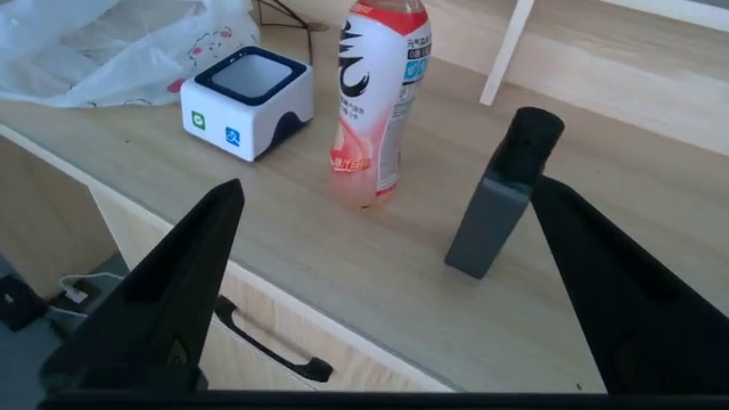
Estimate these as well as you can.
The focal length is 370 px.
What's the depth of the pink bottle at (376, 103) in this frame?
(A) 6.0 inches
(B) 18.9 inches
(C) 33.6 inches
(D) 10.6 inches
D
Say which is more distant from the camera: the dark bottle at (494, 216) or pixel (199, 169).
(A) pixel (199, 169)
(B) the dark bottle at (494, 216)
A
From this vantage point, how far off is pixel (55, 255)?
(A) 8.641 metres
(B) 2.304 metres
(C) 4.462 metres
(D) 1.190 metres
D
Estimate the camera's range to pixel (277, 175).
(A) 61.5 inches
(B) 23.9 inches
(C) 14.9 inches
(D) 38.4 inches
C
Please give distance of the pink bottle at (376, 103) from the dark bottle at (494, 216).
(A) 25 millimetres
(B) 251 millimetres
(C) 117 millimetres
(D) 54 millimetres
C
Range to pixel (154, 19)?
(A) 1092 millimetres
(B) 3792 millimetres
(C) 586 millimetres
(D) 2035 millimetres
C
